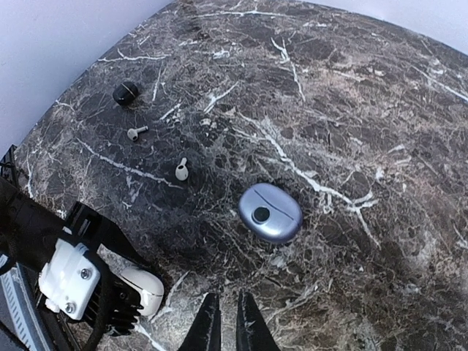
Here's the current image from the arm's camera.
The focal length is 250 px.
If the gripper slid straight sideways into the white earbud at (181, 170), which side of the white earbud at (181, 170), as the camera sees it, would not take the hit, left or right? left
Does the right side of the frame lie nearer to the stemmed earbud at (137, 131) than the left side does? no
